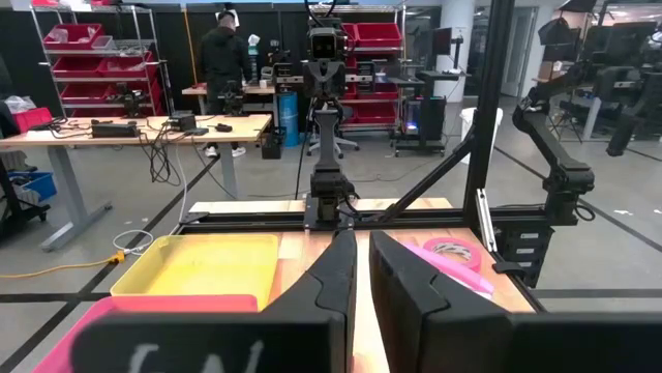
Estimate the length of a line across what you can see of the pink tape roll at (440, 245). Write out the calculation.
Actual size: about 11.5 cm
Opposite edges: (432, 239), (480, 260)
Size in the image = sqrt((480 - 432)^2 + (260 - 239)^2) = 52 px
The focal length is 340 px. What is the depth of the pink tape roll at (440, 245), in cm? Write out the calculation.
Distance = focal length * actual size / size in the image = 340 * 11.5 / 52 = 75.2 cm
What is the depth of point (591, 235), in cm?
236.6
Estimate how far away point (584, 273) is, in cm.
199.4
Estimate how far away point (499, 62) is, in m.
0.698
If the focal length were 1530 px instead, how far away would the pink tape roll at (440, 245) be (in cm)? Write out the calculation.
Distance = focal length * actual size / size in the image = 1530 * 11.5 / 52 = 338.4 cm
